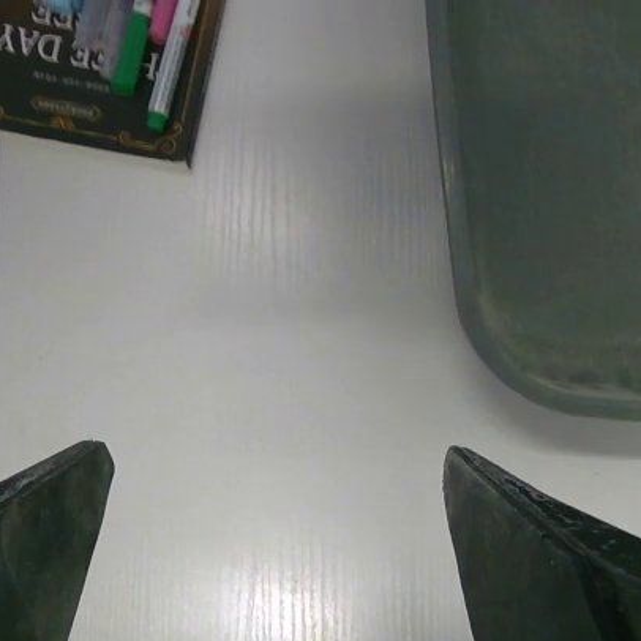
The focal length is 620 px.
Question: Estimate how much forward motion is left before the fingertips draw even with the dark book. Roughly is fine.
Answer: 26 cm

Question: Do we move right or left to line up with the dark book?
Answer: left

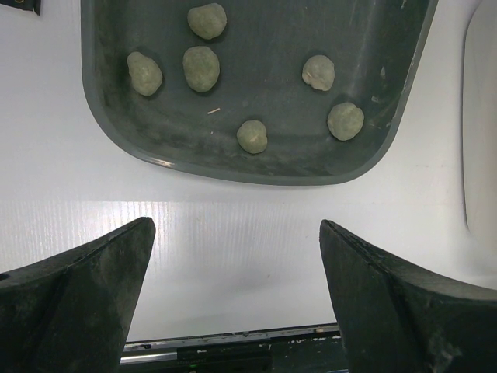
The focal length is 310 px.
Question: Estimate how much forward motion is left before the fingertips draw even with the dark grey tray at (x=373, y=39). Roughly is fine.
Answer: 22 cm

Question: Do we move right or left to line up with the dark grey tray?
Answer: right

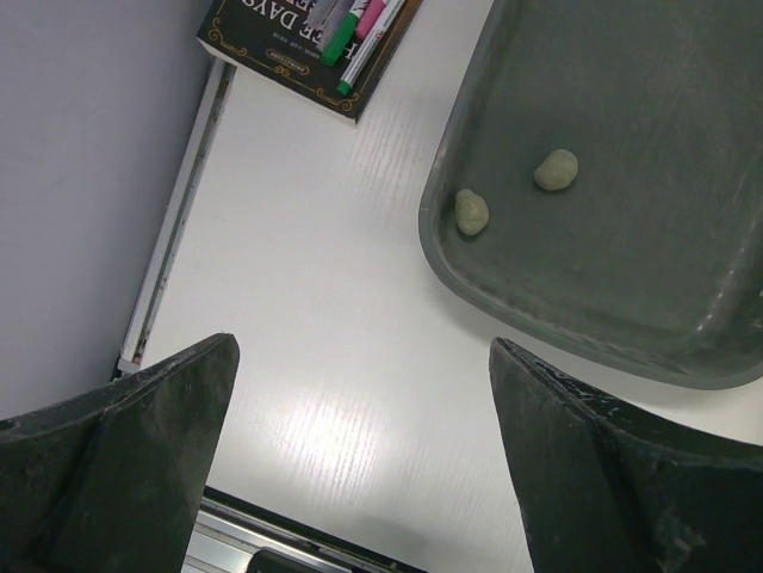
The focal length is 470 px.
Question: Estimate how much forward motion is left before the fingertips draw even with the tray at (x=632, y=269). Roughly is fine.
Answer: 16 cm

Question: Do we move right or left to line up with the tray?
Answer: right

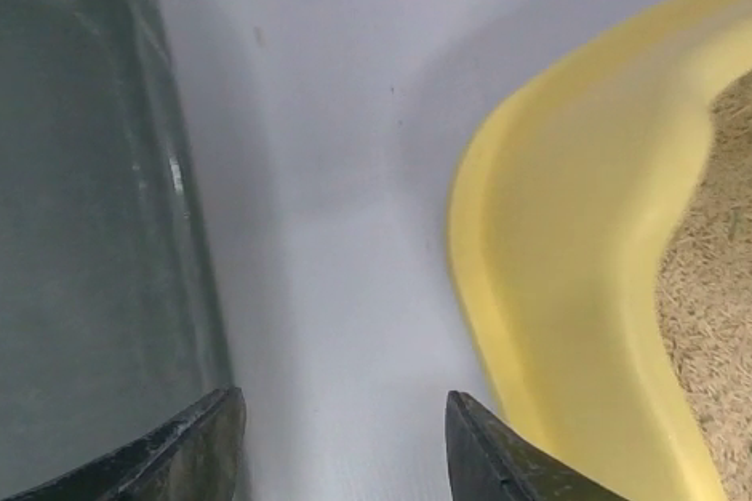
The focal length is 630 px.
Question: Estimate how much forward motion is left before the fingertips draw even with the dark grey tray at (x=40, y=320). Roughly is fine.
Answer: 10 cm

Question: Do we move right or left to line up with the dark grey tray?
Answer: left

